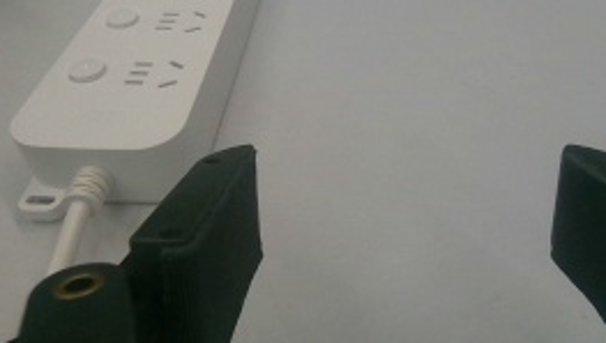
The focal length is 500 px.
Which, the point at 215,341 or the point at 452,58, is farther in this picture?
the point at 452,58

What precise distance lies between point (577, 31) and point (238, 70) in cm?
20.9

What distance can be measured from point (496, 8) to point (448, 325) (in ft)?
0.745

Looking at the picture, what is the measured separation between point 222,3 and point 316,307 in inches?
6.48

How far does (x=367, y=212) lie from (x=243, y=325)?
6.6cm

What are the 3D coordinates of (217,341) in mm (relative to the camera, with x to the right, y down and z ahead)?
(-12, 25, 78)

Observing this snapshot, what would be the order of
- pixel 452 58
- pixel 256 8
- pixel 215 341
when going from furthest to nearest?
pixel 256 8, pixel 452 58, pixel 215 341

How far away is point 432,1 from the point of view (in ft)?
1.051

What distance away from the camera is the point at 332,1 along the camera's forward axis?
32.3 cm

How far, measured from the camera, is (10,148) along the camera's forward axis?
24.1 cm

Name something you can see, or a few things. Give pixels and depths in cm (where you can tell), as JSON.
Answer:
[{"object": "power strip", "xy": [148, 40], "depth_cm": 24.0}, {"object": "cable", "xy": [74, 222]}]

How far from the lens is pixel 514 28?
0.296 metres

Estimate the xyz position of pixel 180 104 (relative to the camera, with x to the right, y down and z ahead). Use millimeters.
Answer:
(-49, -27, 207)

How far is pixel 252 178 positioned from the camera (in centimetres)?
9.7

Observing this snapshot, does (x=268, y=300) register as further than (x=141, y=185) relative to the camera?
No

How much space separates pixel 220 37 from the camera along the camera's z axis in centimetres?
24.0

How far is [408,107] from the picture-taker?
250 mm

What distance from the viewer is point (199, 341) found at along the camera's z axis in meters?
0.072
